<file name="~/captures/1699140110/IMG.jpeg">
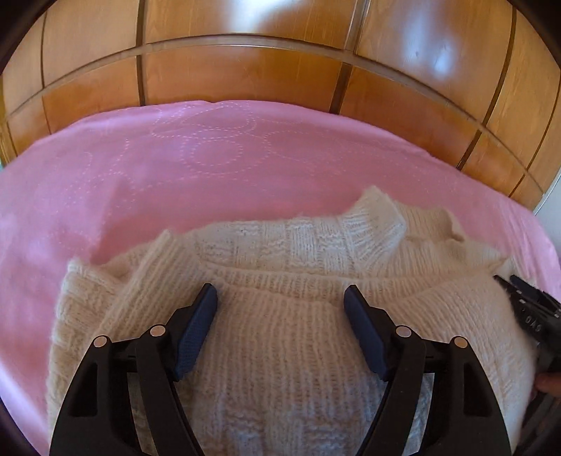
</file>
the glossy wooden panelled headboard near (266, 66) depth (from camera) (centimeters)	29
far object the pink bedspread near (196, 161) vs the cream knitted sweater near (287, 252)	pink bedspread
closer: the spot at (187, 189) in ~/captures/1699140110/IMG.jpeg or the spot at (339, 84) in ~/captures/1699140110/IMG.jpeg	spot at (187, 189) in ~/captures/1699140110/IMG.jpeg
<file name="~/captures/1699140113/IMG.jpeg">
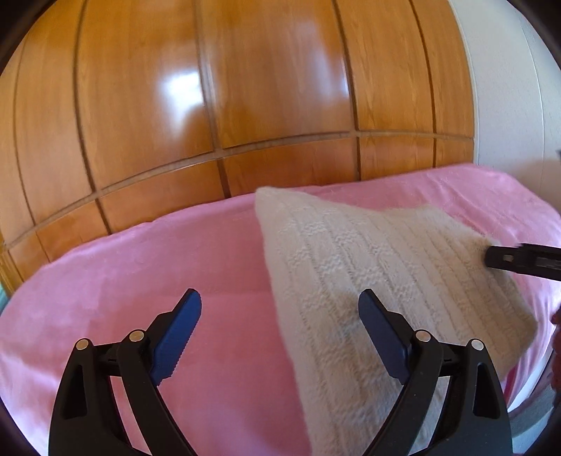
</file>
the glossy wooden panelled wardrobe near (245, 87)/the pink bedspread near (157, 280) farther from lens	glossy wooden panelled wardrobe
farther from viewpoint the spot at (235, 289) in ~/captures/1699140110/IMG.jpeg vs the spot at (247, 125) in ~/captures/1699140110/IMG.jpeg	spot at (247, 125) in ~/captures/1699140110/IMG.jpeg
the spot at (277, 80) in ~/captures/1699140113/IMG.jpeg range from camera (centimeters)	43
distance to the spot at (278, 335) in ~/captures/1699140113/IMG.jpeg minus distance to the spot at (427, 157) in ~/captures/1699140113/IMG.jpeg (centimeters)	-46
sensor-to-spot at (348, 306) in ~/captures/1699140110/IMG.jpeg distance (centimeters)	11
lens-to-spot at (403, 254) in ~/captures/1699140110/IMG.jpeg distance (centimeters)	15
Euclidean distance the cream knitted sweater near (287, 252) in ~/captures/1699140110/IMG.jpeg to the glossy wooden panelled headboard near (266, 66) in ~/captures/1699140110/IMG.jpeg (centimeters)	33
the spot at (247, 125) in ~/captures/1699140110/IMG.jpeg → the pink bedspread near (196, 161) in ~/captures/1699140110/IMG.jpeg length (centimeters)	11
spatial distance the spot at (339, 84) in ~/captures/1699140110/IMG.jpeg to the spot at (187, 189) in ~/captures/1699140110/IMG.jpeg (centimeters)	32
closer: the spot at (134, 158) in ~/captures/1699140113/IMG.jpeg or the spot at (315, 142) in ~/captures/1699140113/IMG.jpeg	spot at (134, 158) in ~/captures/1699140113/IMG.jpeg
